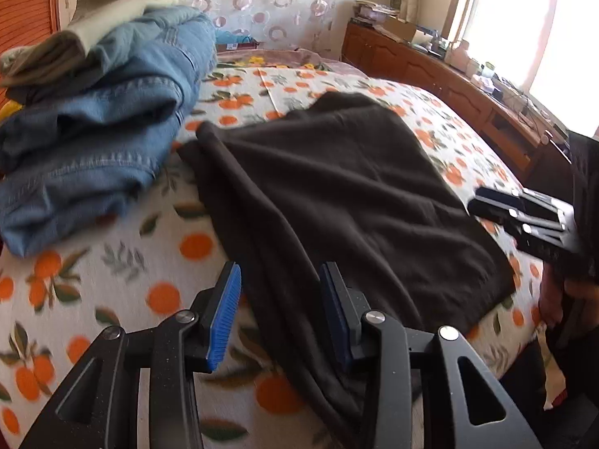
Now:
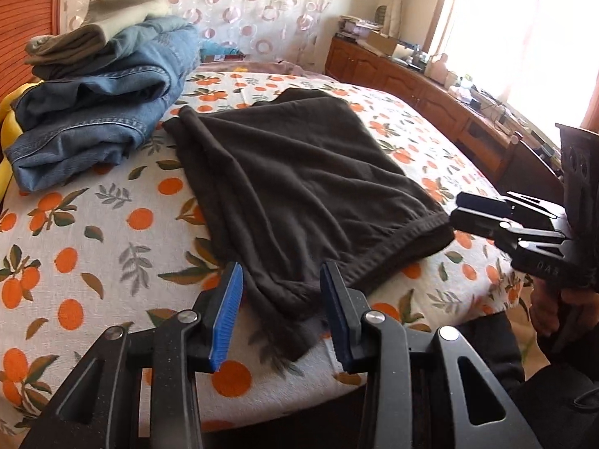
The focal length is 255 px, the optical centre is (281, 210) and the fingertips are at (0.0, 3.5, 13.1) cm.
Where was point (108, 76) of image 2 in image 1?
[98, 96]
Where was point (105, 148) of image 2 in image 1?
[104, 199]
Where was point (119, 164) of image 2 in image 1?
[126, 212]
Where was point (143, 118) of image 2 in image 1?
[151, 149]
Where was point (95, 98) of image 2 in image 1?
[83, 127]
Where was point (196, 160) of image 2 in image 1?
[226, 206]
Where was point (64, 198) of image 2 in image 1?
[63, 262]
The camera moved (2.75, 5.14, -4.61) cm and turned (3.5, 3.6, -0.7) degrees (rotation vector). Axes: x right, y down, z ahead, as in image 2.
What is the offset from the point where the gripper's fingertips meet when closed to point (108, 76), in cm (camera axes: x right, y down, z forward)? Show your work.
Match in image 1: (98, 96)
Lens distortion: too large to triangulate
Depth by eye ≈ 16.8 cm
Right of the camera ≈ -15.7 cm
Down from the camera ≈ -12.2 cm
Offset = (right, down, depth) − fingertips = (-15.7, -12.2, 16.8) − (0.0, 3.5, 13.1) = (-15.7, -15.7, 3.7) cm
Would closing now pinch that exact spot? no
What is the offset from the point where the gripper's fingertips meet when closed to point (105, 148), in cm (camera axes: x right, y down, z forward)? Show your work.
Match in image 1: (104, 199)
Lens distortion: too large to triangulate
Depth by eye ≈ 17.4 cm
Right of the camera ≈ -14.9 cm
Down from the camera ≈ -5.3 cm
Offset = (right, down, depth) − fingertips = (-14.9, -5.3, 17.4) − (0.0, 3.5, 13.1) = (-14.9, -8.8, 4.3) cm
Would closing now pinch that exact spot? no
